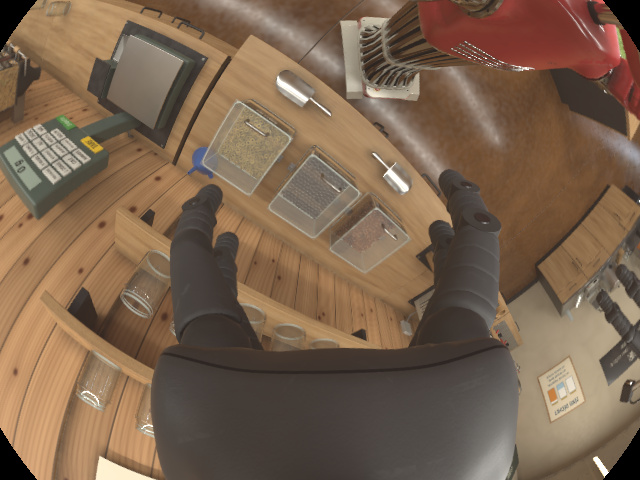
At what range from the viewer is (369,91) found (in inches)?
42.29

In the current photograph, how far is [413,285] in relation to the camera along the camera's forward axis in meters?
1.144

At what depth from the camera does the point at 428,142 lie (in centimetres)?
145.2

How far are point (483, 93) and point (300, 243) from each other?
177.8 centimetres

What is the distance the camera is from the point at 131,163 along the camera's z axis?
58.3cm

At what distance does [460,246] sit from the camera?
0.203 feet

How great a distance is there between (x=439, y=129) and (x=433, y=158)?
243 millimetres

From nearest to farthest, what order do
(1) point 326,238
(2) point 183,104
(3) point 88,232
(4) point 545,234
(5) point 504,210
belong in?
(3) point 88,232 → (2) point 183,104 → (1) point 326,238 → (5) point 504,210 → (4) point 545,234

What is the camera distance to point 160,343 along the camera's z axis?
0.395 metres

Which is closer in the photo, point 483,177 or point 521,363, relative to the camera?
point 483,177

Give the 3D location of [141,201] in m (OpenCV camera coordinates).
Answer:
(-0.573, -0.124, 0.550)

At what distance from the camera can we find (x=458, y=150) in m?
1.460

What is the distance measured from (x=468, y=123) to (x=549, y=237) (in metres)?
2.297

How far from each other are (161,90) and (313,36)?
1099mm

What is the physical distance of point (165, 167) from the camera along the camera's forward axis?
2.304 feet

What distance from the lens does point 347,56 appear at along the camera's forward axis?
1022mm

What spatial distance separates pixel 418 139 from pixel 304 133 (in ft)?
3.817

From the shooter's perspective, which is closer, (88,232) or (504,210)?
(88,232)

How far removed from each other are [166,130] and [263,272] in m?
0.675

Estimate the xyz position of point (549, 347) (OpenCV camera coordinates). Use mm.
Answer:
(3323, 1557, 1716)

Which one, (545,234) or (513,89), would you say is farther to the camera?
(545,234)

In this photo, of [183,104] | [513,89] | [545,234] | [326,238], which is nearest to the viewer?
[183,104]

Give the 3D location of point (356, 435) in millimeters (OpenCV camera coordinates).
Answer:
(5, 26, 21)
